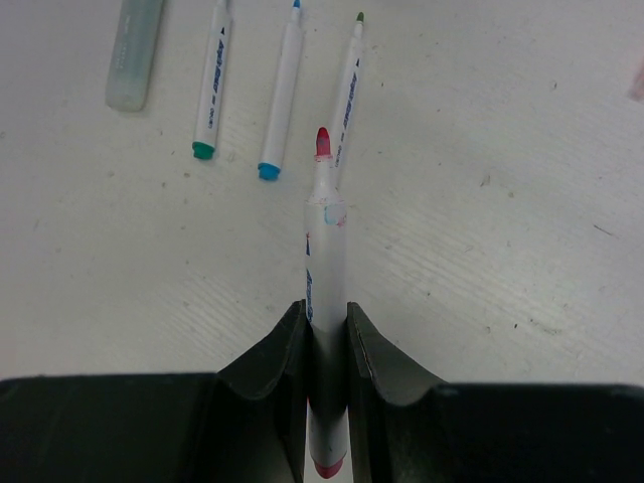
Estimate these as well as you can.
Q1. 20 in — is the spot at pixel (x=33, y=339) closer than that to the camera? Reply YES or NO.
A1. YES

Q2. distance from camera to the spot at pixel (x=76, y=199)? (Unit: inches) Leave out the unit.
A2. 9.6

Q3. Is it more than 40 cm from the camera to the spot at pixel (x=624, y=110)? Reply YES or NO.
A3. NO

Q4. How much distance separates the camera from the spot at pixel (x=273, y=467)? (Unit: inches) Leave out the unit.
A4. 2.4

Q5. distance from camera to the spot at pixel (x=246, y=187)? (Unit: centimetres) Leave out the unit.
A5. 22.9

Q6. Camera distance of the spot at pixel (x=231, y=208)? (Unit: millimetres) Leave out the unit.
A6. 229

